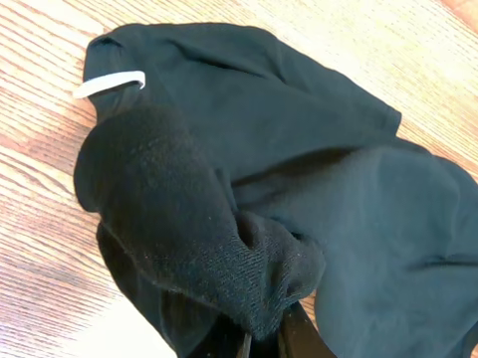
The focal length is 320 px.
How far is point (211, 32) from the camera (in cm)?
29.4
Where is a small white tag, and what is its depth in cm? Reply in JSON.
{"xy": [110, 85], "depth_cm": 25.9}
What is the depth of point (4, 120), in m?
0.245
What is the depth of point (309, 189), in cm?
31.7
